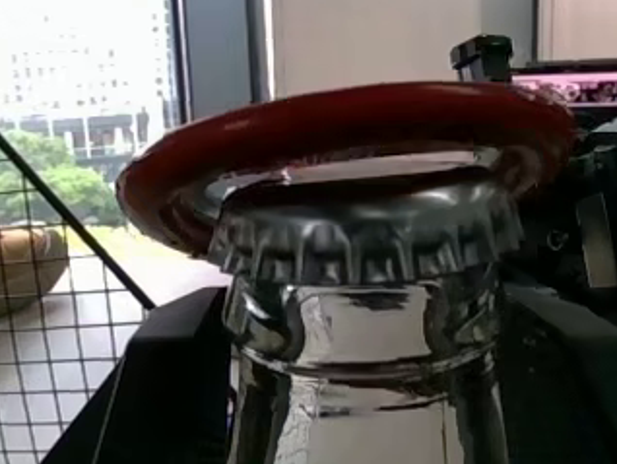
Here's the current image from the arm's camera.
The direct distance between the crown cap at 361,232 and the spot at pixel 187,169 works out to 20 millimeters.
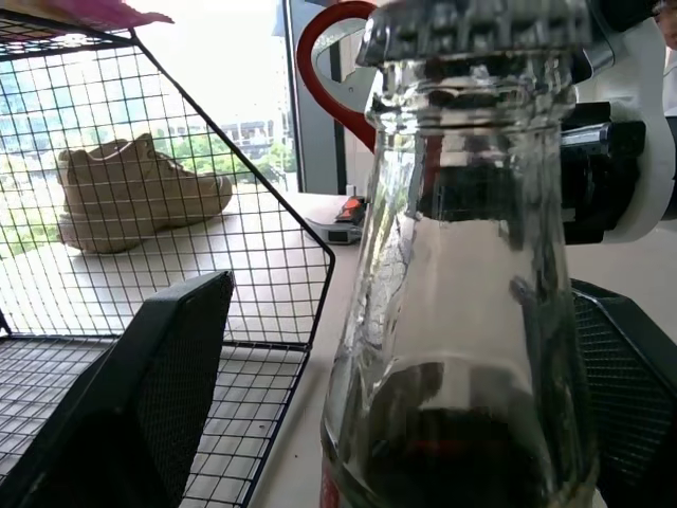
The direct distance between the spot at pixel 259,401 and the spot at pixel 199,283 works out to 172 millimeters.
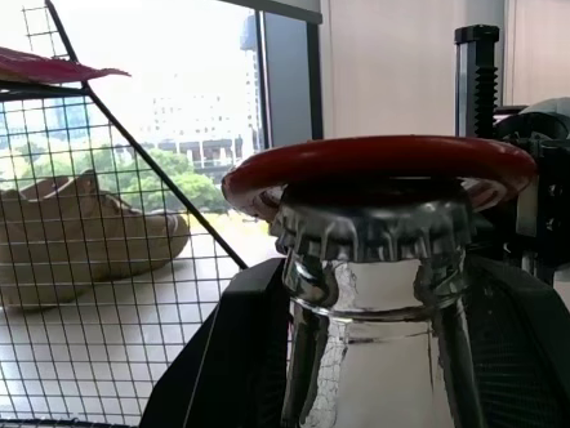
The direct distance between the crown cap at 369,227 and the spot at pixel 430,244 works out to 9 millimeters.
